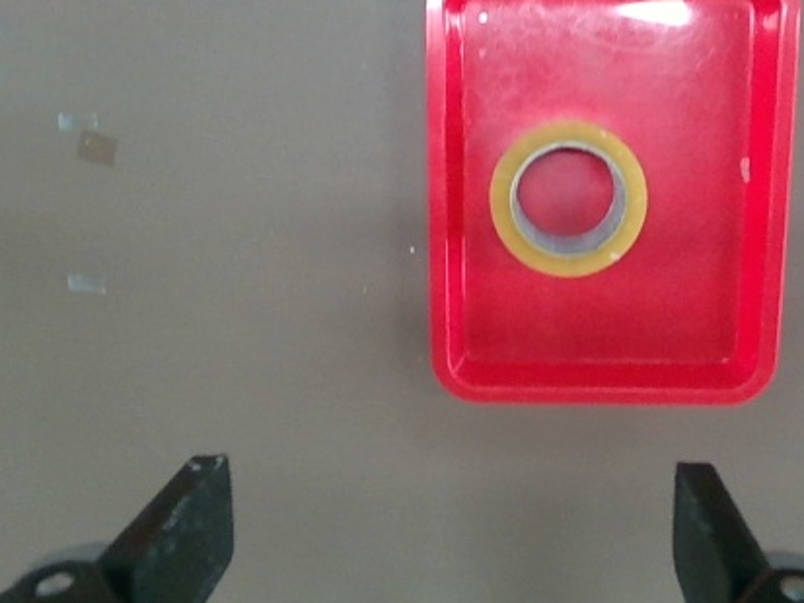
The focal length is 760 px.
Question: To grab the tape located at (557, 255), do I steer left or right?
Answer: right

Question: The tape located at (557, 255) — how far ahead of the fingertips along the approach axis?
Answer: 0.379 m

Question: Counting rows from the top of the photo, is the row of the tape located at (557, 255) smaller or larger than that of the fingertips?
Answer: smaller

